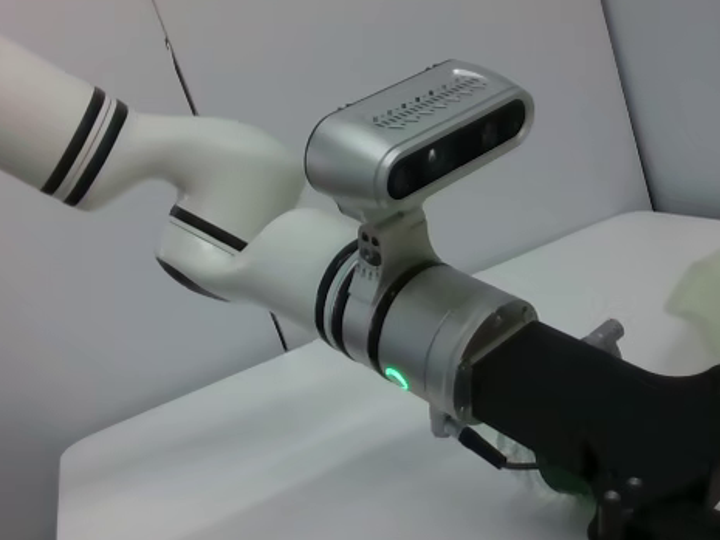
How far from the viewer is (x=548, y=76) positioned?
0.94 m

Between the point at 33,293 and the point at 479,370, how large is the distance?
21.68 inches

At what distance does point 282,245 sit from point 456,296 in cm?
10.7

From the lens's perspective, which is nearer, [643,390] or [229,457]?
[643,390]

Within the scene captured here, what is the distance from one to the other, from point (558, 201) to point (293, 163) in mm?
500

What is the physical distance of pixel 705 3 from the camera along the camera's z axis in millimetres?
794

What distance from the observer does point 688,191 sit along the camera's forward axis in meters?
0.93

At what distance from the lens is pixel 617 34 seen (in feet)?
3.08

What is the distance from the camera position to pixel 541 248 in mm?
945

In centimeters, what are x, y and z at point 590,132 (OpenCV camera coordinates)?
(23.5, -14.1, 96.2)

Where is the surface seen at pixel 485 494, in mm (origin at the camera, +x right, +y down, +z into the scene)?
(69, 124, 513)

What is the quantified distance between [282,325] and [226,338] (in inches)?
2.14

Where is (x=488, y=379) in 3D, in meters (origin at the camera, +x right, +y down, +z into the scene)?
(0.053, 0.046, 0.387)

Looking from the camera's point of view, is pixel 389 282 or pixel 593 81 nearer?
pixel 389 282

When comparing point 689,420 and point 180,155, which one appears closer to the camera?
point 689,420

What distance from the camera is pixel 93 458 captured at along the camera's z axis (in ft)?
2.56

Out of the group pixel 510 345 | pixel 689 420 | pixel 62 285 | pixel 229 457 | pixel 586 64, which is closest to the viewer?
pixel 689 420

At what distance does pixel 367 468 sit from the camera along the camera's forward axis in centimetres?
59.4

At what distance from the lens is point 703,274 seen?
1.849 ft

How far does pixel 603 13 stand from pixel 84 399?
62.4cm

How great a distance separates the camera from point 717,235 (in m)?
0.81

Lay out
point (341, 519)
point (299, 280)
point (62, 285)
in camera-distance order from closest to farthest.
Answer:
point (299, 280) < point (341, 519) < point (62, 285)

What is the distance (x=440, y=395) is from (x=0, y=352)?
55.2 centimetres
